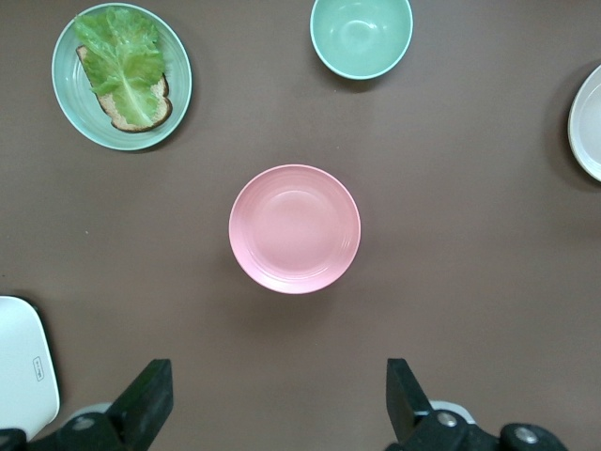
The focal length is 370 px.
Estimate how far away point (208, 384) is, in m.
0.62
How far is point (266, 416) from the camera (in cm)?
62.4
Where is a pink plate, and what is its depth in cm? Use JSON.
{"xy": [295, 225], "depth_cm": 56.9}
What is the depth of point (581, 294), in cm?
58.2
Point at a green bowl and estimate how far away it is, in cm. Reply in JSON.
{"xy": [360, 37], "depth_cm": 51.1}
